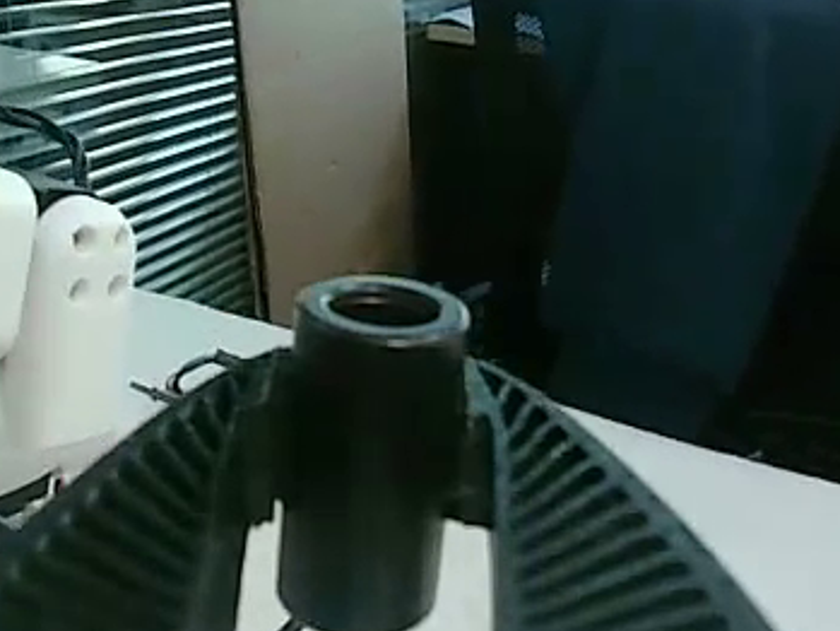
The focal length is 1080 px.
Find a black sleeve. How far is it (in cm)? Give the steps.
Pixel: (374, 446)
Edge pixels: (276, 455), (466, 459)
Size in the image = √((466 − 276)² + (459 − 455)²) = 190 px
Physical size ≈ 2.2 cm
Distance = focal length × physical size ÷ size in the image = 1080 × 2.2 ÷ 190 = 12.5 cm
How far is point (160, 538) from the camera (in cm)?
9.8
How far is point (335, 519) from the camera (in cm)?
12.7
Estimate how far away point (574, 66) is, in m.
0.70
